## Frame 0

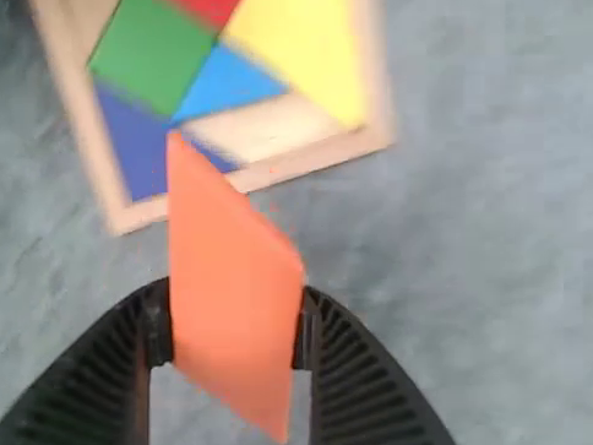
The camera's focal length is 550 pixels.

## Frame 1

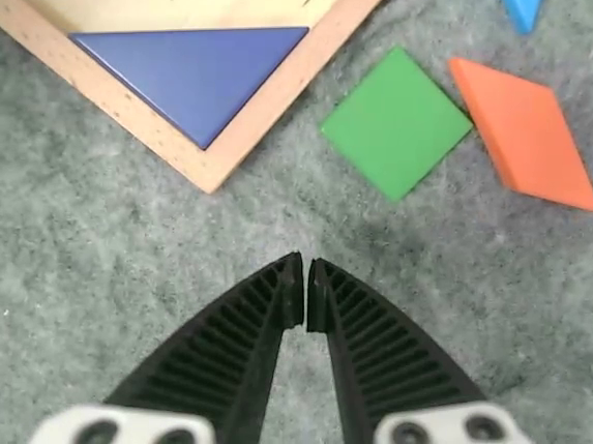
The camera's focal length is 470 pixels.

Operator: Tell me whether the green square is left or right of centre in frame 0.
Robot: Left
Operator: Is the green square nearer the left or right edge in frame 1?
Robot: Right
